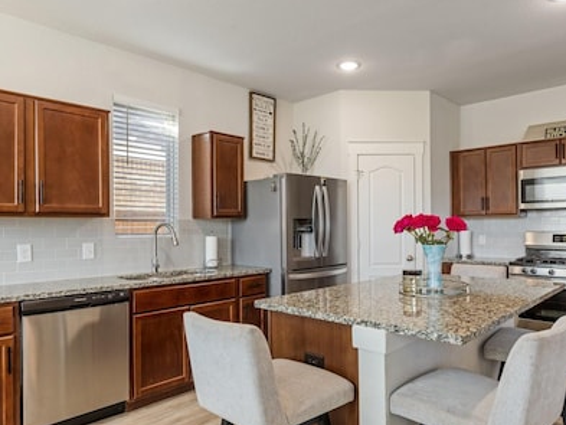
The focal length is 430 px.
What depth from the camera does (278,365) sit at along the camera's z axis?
1.92 meters

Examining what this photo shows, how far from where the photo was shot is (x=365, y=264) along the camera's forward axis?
4.51 meters

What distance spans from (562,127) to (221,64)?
3.42 meters

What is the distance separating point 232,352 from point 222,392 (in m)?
0.21

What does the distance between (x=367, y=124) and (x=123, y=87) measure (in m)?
2.40

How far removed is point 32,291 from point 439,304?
2.35 metres

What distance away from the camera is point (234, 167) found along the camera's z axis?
4.05 meters

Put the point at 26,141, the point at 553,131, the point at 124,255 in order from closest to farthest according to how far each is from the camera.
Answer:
the point at 26,141
the point at 124,255
the point at 553,131

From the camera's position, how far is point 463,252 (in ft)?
16.1

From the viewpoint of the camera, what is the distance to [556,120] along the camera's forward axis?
174 inches

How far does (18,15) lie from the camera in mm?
3130

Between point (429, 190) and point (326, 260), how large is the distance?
1.39 meters

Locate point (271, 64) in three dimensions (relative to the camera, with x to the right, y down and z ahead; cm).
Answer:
(-9, -131, 391)

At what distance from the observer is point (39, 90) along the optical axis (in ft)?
10.7

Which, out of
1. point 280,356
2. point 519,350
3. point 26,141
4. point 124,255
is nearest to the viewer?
point 519,350

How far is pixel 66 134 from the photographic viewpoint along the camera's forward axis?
9.89 ft

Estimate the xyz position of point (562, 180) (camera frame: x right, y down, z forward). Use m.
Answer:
(2.75, -0.31, 4.07)

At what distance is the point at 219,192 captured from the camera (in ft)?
12.9

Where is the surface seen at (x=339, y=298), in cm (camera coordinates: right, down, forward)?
(28, 43, 211)

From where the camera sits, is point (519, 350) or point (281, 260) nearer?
point (519, 350)

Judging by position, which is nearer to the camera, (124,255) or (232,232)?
(124,255)

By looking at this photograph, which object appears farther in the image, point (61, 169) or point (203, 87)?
point (203, 87)

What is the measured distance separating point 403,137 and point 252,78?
1675 mm
